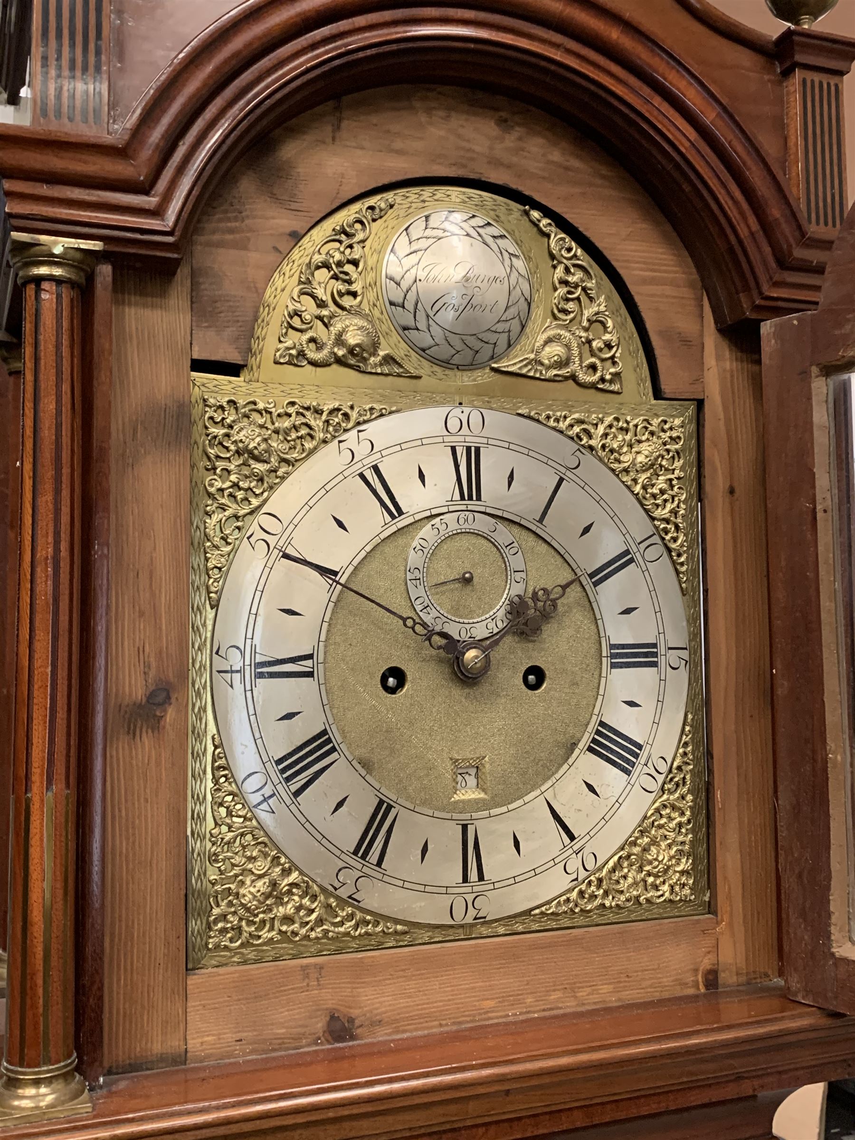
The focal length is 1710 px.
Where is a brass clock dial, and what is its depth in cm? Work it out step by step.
Location: (448, 676)
Opposite edges: (434, 922), (462, 407)
Apparent size = √((462 - 434)² + (922 - 407)²) = 516 px
Actual size ≈ 29.6 cm
Depth = focal length · actual size / apparent size = 1710 · 29.6 / 516 = 98.1 cm
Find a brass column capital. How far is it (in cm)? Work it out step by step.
Location: (52, 258)
Opposite edges: (9, 255), (95, 260)
Apparent size = √((95 - 9)² + (260 - 255)²) = 86 px
Actual size ≈ 4.4 cm
Depth = focal length · actual size / apparent size = 1710 · 4.4 / 86 = 87.5 cm
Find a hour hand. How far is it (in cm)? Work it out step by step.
Location: (538, 607)
Opposite edges: (513, 627), (583, 570)
Apparent size = √((583 - 513)² + (627 - 570)²) = 90 px
Actual size ≈ 5.2 cm
Depth = focal length · actual size / apparent size = 1710 · 5.2 / 90 = 98.8 cm
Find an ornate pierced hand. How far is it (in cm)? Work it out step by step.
Location: (367, 597)
Opposite edges: (283, 551), (443, 647)
Apparent size = √((443 - 283)² + (647 - 551)²) = 187 px
Actual size ≈ 10.7 cm
Depth = focal length · actual size / apparent size = 1710 · 10.7 / 187 = 97.8 cm
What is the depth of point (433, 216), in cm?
99.9
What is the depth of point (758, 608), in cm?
104.7
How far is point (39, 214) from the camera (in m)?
0.881
